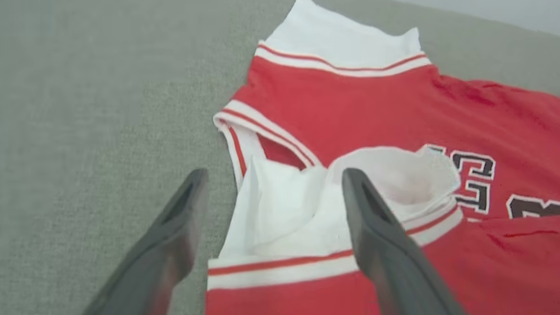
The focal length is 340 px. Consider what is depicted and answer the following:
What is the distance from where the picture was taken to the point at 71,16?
0.834 ft

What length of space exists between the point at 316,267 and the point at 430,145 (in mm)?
139

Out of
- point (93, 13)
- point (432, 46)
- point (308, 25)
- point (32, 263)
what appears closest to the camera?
point (32, 263)

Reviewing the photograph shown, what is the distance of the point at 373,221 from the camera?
83 mm

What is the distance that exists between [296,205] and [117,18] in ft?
0.70

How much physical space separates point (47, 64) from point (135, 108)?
0.07 metres

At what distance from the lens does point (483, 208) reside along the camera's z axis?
9.41 inches

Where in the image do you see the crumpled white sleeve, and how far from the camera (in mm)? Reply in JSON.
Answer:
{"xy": [314, 207], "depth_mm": 193}

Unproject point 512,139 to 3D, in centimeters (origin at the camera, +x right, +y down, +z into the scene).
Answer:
(19.4, -1.5, 28.1)

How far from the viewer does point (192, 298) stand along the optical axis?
0.17 metres

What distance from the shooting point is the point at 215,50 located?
0.27 meters

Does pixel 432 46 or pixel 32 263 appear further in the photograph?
pixel 432 46

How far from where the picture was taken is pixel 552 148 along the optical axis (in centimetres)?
29.3

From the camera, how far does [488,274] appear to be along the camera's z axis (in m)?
0.20

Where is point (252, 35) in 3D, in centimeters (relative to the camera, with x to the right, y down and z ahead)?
(-2.4, -10.6, 28.5)

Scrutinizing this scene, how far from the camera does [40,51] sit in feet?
0.75

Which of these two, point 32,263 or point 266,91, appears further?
point 266,91

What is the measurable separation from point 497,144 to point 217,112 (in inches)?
8.78
